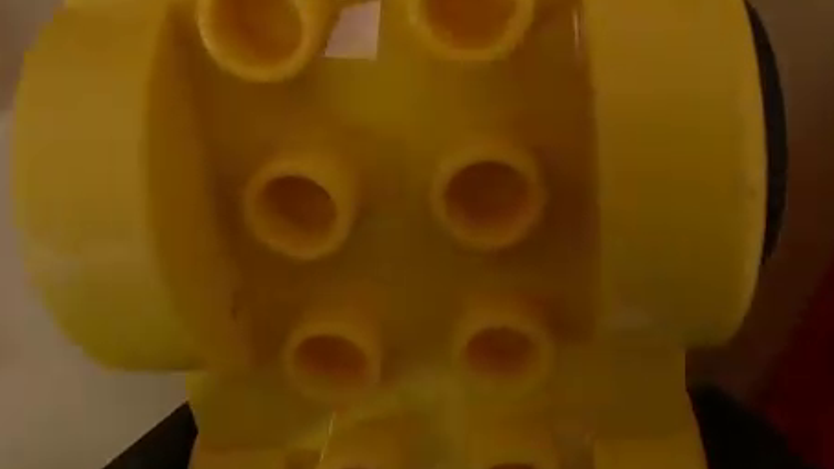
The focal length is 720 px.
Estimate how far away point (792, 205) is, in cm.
8.6
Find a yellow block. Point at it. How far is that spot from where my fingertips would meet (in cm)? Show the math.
Where the fingertips would meet: at (454, 436), depth ≈ 9.5 cm
Yellow block: at (390, 122), depth ≈ 6.0 cm
Ahead = object depth − fingertip depth = 6.0 − 9.5 = -3.5 cm
Right of the fingertips ≈ -0.6 cm
Down from the fingertips ≈ -3.9 cm
Distance = √(ahead² + right² + down²) = √((-3.5)² + (-0.6)² + (-3.9)²) = 5.3 cm
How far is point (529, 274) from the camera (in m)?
0.064
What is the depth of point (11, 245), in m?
0.092
